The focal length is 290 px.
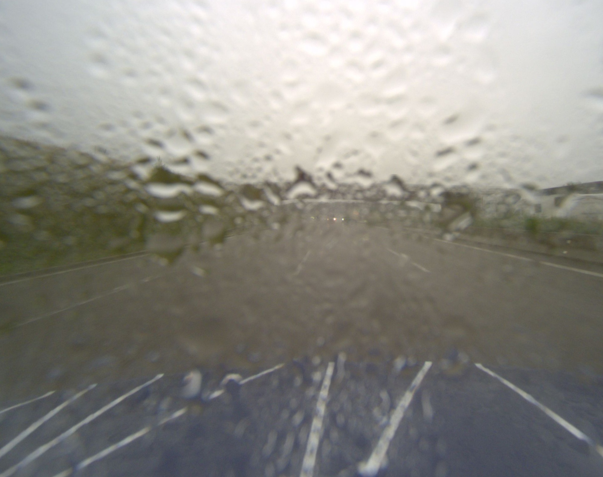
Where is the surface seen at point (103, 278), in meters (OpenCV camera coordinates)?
(-5.73, 1.15, 9.25)

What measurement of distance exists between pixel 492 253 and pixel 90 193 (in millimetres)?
25403

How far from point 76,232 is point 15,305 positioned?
12.4m

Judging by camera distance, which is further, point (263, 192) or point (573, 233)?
point (263, 192)

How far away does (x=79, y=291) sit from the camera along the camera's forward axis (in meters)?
7.85

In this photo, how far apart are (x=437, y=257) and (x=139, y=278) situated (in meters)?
10.3

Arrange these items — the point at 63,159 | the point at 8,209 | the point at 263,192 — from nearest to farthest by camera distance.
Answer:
the point at 8,209
the point at 63,159
the point at 263,192

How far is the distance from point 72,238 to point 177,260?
8512 mm

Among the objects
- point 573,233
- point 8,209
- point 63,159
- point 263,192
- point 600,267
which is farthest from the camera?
point 263,192

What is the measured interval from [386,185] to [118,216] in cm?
5438

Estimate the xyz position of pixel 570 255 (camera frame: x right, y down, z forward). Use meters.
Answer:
(8.45, 0.54, 8.13)

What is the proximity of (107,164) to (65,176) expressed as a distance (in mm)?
9864

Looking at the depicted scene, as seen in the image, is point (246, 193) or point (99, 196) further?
point (246, 193)

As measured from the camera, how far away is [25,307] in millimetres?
6664

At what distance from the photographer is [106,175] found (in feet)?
92.7

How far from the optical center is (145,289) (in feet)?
25.2

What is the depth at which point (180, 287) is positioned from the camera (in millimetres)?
7633

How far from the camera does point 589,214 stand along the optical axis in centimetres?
1495

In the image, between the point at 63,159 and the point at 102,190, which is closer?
the point at 102,190

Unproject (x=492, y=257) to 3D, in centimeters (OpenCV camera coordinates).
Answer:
(745, 74, 1038)

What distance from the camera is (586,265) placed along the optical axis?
7.41m

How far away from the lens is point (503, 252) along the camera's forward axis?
11.3 meters

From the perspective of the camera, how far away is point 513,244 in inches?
431
